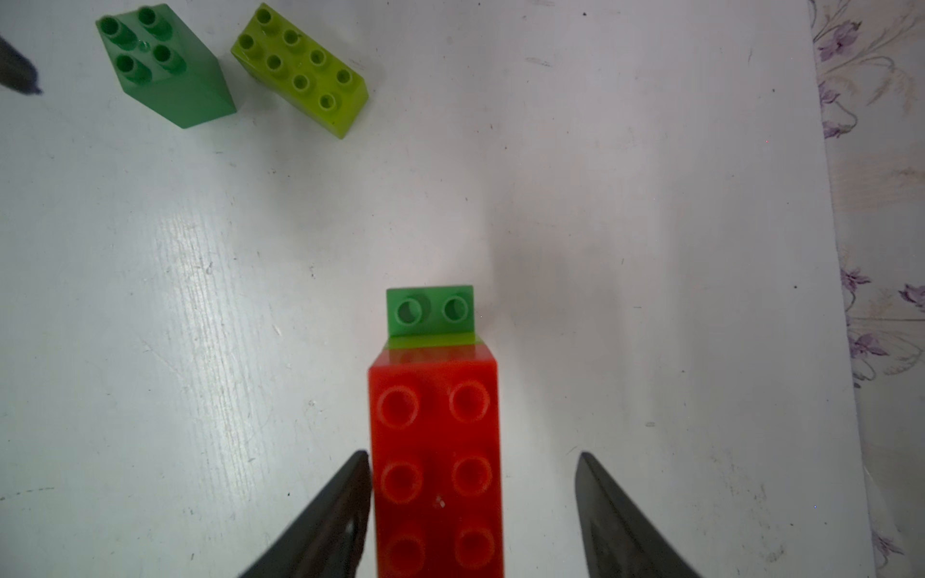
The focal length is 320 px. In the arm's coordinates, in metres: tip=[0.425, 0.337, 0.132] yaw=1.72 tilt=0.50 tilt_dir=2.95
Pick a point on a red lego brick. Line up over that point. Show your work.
Red lego brick: at (431, 386)
Where the gripper would land: (468, 472)
Gap right in the picture ≈ -0.012 m
Gap up in the picture ≈ 0.028 m
Picture right, in the arm's axes = (cos(yaw), sin(yaw)) = (cos(1.72), sin(1.72)) = (-0.149, 0.989)
Picture up, in the arm's axes = (-sin(yaw), cos(yaw)) = (-0.989, -0.149)
Move = gap right × picture right + gap up × picture up = -0.012 × (-0.149, 0.989) + 0.028 × (-0.989, -0.149) = (-0.026, -0.016) m
New position = tip + move = (0.425, 0.337) + (-0.026, -0.016) = (0.399, 0.321) m
Distance to move = √((-0.026)² + (-0.016)²) = 0.031 m
Lined up to begin with (within 0.02 m)? 0.031 ≥ 0.02, so no
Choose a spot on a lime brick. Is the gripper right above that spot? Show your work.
Lime brick: at (284, 59)
Where the gripper would land: (468, 472)
Gap right in the picture ≈ -0.087 m
Gap up in the picture ≈ 0.169 m
Picture right, in the arm's axes = (cos(yaw), sin(yaw)) = (cos(1.72), sin(1.72)) = (-0.149, 0.989)
Picture up, in the arm's axes = (-sin(yaw), cos(yaw)) = (-0.989, -0.149)
Move = gap right × picture right + gap up × picture up = -0.087 × (-0.149, 0.989) + 0.169 × (-0.989, -0.149) = (-0.154, -0.111) m
New position = tip + move = (0.425, 0.337) + (-0.154, -0.111) = (0.271, 0.226) m
Distance to move = √((-0.154)² + (-0.111)²) = 0.190 m
Lined up (within 0.02 m)? 0.190 ≥ 0.02, so no
